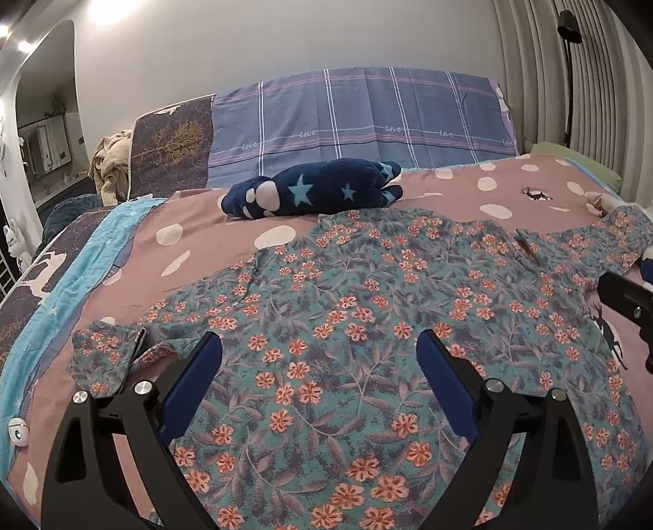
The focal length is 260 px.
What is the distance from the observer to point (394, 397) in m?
0.167

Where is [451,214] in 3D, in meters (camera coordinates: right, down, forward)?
(0.222, -0.089, 0.413)

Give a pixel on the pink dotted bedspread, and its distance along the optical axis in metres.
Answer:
(470, 186), 0.709 metres

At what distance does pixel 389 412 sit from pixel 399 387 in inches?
0.94

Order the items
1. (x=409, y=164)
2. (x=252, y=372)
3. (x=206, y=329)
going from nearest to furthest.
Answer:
(x=252, y=372) → (x=206, y=329) → (x=409, y=164)

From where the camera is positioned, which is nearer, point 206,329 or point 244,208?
point 206,329

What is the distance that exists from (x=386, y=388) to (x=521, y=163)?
0.958m

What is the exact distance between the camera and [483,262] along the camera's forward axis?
0.296m

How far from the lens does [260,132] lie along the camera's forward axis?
973 millimetres

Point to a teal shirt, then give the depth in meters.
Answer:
(345, 308), 0.261 meters

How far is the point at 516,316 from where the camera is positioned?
0.213 m

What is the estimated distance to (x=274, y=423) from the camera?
0.158 m

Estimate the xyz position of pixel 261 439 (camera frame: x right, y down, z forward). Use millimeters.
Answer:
(-45, 123, 147)

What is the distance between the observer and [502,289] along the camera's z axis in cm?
25.1

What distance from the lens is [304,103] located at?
95.7 cm

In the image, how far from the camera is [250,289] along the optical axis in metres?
0.311

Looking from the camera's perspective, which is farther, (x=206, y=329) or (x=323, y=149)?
(x=323, y=149)

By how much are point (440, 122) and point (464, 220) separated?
2.771ft

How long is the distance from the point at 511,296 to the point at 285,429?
0.871ft
